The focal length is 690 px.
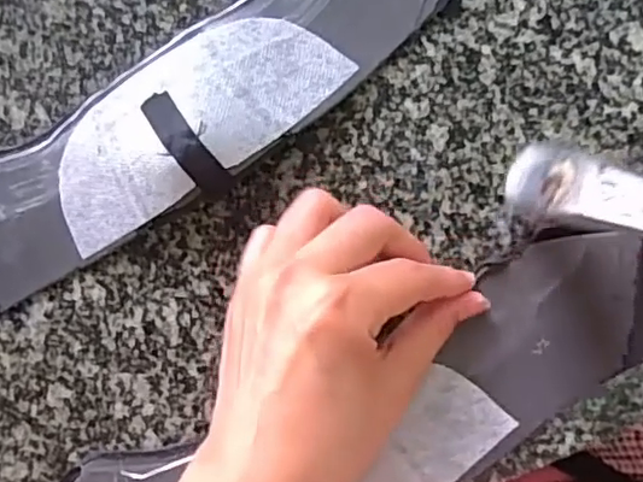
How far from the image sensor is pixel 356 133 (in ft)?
1.04

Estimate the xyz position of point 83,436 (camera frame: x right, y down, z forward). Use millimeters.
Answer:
(-119, 97, 334)

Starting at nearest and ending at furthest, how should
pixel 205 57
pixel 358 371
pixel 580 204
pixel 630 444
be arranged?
pixel 580 204 → pixel 358 371 → pixel 205 57 → pixel 630 444

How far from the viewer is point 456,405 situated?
311 mm

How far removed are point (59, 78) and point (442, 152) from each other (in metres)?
0.19

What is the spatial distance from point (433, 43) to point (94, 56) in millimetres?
161

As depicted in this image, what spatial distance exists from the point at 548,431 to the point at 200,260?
17.2 centimetres

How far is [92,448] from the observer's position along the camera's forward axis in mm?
334

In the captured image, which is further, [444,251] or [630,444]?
[630,444]

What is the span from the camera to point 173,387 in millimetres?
329

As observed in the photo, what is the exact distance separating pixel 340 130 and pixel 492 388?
0.13 m

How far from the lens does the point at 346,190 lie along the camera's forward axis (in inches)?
12.52

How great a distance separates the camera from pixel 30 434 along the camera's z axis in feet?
1.10

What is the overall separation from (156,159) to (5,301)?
0.12 m

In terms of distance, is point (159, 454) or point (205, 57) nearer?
point (205, 57)

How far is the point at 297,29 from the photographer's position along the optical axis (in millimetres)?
309

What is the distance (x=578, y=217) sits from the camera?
225mm

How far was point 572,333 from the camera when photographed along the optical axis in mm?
310

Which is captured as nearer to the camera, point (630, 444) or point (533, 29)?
point (533, 29)

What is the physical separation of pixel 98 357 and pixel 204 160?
117mm

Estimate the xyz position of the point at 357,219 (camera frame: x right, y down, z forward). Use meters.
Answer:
(0.013, -0.009, 0.274)

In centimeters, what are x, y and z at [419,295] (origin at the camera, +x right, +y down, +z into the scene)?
(3.6, 2.1, 27.0)

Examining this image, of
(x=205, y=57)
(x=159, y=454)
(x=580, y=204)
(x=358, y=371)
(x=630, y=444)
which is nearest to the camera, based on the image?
(x=580, y=204)
